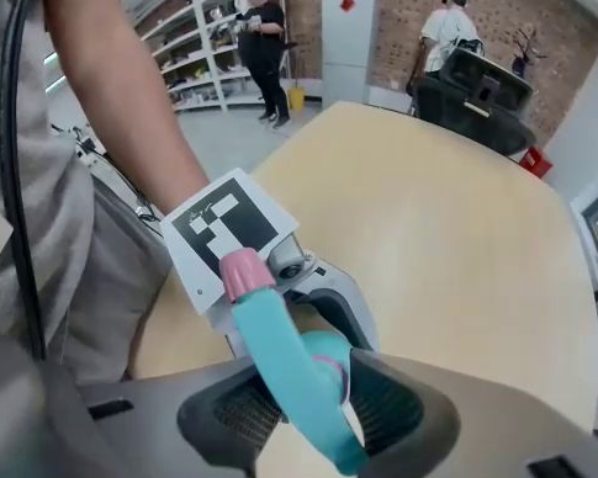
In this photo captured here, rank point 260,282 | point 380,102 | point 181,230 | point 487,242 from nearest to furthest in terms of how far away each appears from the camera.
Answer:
point 260,282 → point 181,230 → point 487,242 → point 380,102

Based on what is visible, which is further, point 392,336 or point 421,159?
point 421,159

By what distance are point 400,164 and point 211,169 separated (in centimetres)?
198.5

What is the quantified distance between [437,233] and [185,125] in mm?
3815

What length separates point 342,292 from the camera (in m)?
0.161

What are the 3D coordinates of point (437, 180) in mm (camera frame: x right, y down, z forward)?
(311, -143, 355)

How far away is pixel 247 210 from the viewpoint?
13.1 centimetres

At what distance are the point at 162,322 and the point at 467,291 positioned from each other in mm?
525

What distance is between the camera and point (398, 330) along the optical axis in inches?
8.50

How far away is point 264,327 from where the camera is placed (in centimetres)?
7.6

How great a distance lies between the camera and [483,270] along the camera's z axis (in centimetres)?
23.5

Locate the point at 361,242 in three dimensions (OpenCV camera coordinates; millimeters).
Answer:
(104, 4, 296)

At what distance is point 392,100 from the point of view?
7.005 ft

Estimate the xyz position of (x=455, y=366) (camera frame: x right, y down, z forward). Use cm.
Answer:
(22.1, 17.8, 17.3)

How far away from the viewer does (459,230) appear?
0.927 feet

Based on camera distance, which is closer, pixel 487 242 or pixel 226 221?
pixel 226 221

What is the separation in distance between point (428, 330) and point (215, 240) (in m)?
0.285

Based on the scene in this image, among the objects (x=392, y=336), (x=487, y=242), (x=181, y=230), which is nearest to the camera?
(x=181, y=230)

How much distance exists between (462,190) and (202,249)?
1.654 ft

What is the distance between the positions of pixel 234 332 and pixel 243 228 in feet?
0.266

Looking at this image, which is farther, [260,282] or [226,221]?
[226,221]

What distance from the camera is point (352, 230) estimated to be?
0.310 metres

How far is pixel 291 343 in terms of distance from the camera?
73 millimetres
